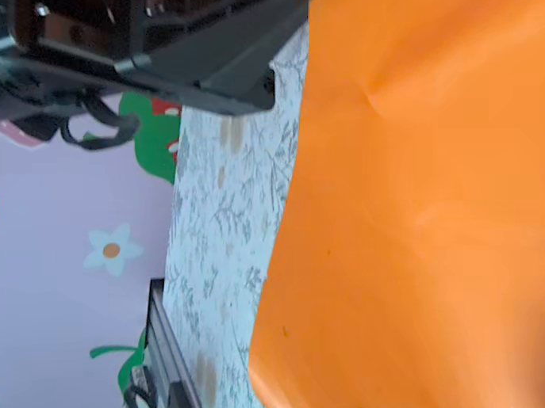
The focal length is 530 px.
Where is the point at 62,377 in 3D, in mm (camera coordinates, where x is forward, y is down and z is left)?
(809, 197, 237)

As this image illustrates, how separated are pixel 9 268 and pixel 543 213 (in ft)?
2.446

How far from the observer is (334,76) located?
17.1cm

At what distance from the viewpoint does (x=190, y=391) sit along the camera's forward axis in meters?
0.571

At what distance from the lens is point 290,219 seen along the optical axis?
0.180m

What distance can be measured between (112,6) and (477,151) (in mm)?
143

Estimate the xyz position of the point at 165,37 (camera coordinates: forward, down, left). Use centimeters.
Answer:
(19.7, -5.3, 3.2)

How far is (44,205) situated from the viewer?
75.3 centimetres

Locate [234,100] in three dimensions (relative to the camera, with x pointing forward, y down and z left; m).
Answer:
(0.235, -0.041, 0.013)

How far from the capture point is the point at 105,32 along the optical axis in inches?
8.15

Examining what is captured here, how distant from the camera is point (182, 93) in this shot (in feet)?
0.738

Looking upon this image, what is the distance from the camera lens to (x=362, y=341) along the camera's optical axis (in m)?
0.143

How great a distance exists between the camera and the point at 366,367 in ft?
0.467

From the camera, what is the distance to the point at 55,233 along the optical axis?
76.4cm
